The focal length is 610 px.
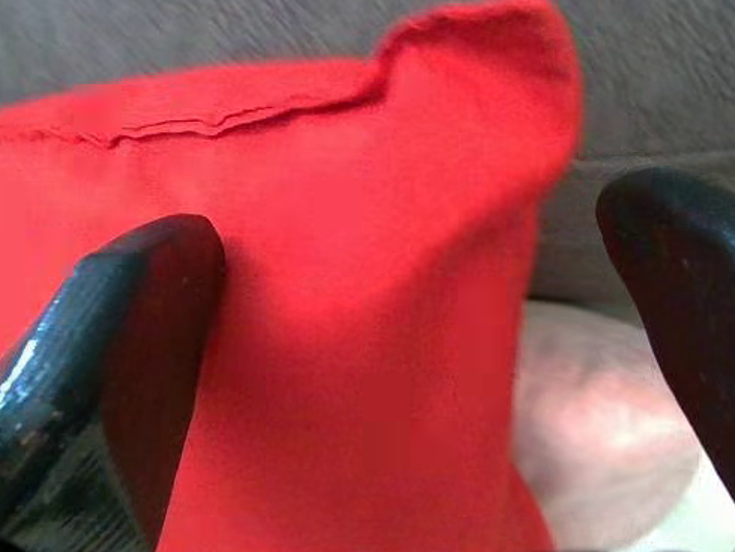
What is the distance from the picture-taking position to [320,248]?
10.0 cm

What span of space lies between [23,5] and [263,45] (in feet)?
0.411

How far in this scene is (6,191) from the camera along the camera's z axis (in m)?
0.129

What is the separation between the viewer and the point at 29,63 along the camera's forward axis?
0.218m

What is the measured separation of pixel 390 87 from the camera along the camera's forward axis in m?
0.111

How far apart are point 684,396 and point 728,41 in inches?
3.08

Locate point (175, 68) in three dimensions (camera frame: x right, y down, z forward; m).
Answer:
(-0.058, -0.062, 0.179)

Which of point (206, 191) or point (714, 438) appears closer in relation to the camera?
point (714, 438)

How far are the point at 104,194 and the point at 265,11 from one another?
0.244 feet

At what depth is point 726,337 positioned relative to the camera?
0.072 metres

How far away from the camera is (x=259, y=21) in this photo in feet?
0.530

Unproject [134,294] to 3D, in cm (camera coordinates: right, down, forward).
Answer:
(-2.6, 0.2, 6.8)

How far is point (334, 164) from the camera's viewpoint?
0.106 meters

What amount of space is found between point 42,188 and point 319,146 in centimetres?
6.2

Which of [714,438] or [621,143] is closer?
[714,438]

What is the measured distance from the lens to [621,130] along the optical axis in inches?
4.95

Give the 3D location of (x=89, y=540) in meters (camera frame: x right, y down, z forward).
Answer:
(-0.028, 0.026, 0.061)

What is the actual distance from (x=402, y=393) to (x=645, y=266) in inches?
1.69

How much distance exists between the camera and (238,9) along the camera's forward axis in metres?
0.166

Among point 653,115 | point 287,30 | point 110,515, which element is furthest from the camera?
point 287,30

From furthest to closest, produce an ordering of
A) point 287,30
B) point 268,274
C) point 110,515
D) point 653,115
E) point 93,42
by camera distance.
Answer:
point 93,42, point 287,30, point 653,115, point 268,274, point 110,515

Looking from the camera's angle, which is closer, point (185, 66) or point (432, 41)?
point (432, 41)
